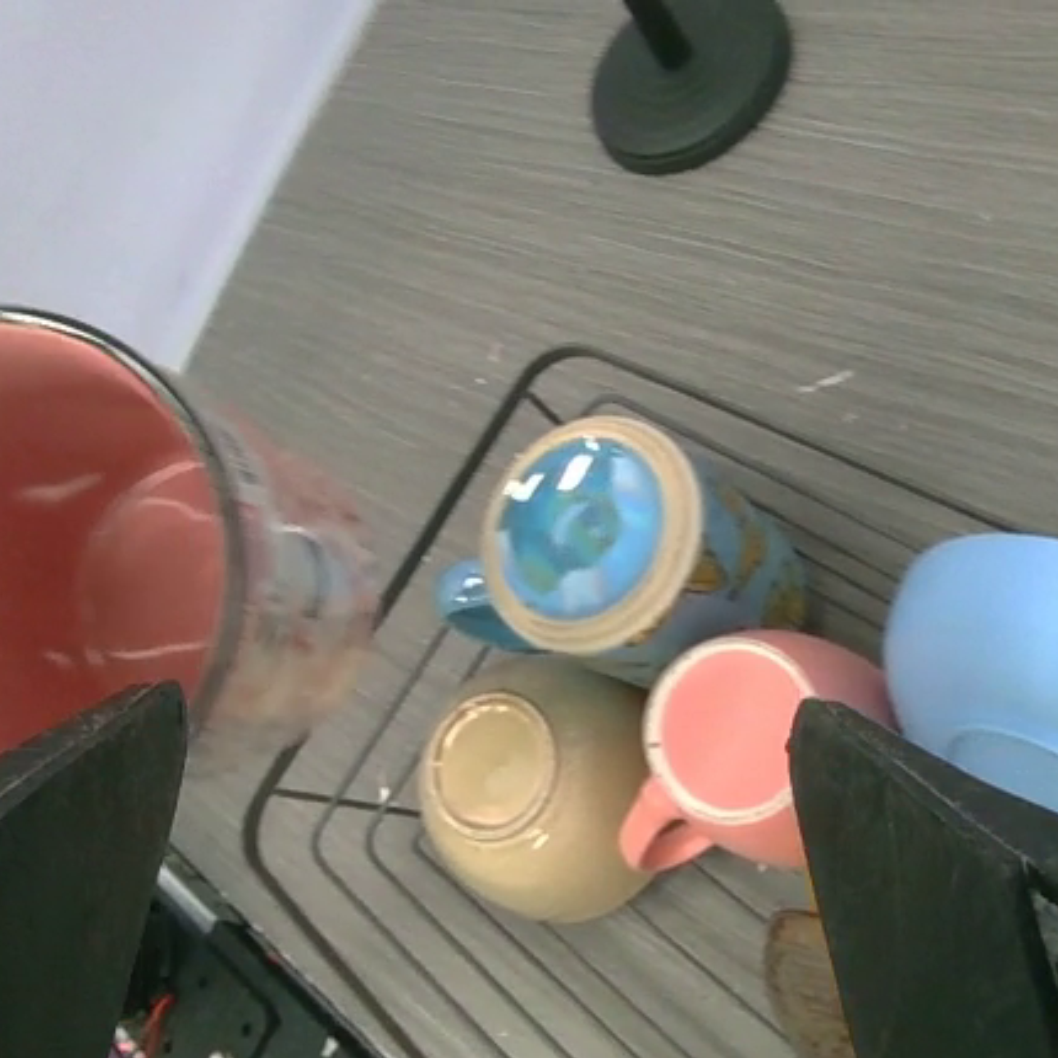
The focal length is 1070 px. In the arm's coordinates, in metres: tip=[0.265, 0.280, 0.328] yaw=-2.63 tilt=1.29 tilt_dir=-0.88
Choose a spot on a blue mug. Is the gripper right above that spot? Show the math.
Blue mug: pixel (636, 527)
Going straight down, the gripper lands at: (931, 888)
Gap right in the image: about -0.050 m
Gap up in the image: about 0.105 m
Image right, in the arm's axes = (cos(yaw), sin(yaw)) = (cos(-2.63), sin(-2.63)) = (-0.872, -0.490)
Image up, in the arm's axes = (-sin(yaw), cos(yaw)) = (0.490, -0.872)
Move = gap right * image right + gap up * image up = -0.050 * (-0.872, -0.490) + 0.105 * (0.490, -0.872) = (0.095, -0.067) m
Target = tip + move = (0.265, 0.280) + (0.095, -0.067) = (0.360, 0.213) m
Distance to move = sqrt(0.095^2 + (-0.067)^2) = 0.116 m
Lined up (within 0.02 m)? 0.116 >= 0.02, so no
